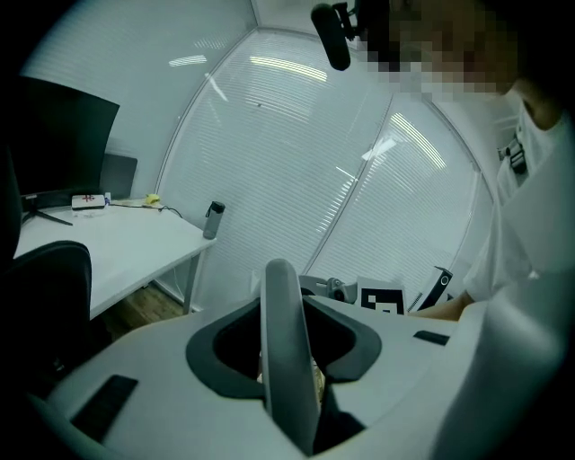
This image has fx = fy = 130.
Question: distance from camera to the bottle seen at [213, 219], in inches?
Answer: 26.3 in.

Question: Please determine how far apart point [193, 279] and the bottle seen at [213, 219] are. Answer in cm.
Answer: 41.6 cm.

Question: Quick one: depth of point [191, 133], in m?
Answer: 0.665 m.

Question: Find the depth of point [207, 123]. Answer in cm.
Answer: 64.9 cm.

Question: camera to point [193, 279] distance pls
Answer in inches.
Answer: 28.7 in.

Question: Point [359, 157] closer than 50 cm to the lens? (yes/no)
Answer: No.

